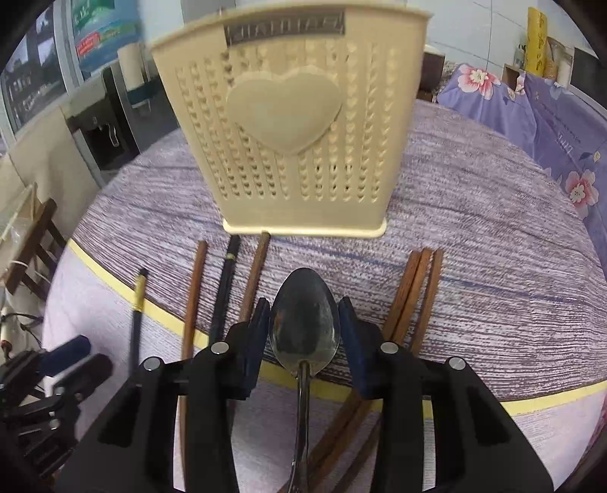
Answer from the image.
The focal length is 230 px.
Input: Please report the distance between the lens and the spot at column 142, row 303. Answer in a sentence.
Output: The spot at column 142, row 303 sits 148 mm from the camera.
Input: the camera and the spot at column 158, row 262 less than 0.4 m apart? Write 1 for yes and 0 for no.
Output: 1
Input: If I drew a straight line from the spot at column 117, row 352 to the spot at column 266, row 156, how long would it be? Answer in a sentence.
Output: The spot at column 117, row 352 and the spot at column 266, row 156 sit about 181 mm from each other.
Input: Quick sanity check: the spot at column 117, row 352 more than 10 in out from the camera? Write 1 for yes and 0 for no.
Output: 0
